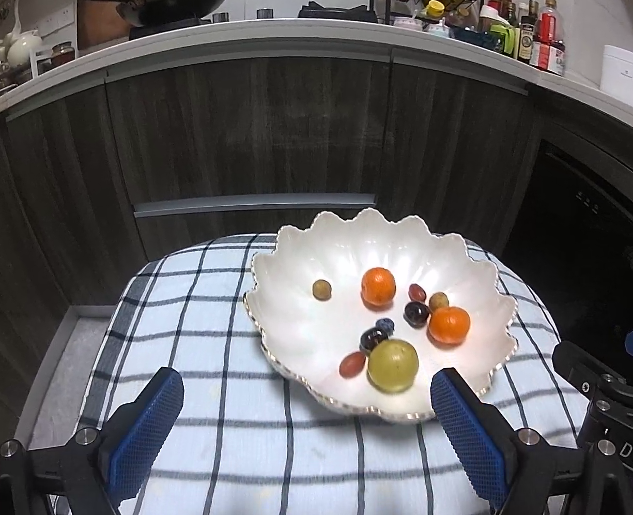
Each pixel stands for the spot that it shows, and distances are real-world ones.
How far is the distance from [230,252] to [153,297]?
0.427ft

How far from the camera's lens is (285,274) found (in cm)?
36.0

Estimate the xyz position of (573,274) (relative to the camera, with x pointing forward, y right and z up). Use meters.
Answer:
(0.527, 0.565, -0.023)

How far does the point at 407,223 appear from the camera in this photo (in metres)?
0.412

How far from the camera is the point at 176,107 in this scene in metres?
0.552

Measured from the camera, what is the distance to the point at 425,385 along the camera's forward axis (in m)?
0.278

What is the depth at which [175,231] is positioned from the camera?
2.388 ft

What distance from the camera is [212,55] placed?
0.497m

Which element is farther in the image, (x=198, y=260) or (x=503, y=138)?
(x=503, y=138)

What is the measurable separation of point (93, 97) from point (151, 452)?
727 millimetres

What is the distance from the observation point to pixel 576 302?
1.691 ft

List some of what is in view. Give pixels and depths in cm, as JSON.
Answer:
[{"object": "large round yellow-green fruit", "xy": [391, 364], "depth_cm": 26.0}, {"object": "white scalloped ceramic bowl", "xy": [474, 267], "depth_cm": 35.6}, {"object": "blueberry", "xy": [384, 326], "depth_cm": 32.4}, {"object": "blue-and-white checked cloth", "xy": [233, 447], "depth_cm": 23.0}]

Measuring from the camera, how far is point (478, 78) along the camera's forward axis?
1.806 feet

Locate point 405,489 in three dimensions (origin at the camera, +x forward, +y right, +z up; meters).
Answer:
(0.203, 0.076, -0.190)

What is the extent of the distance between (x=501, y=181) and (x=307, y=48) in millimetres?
567

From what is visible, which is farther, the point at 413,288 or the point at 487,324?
the point at 413,288

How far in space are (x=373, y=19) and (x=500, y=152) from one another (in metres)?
0.456

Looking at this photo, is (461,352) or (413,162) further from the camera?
(413,162)
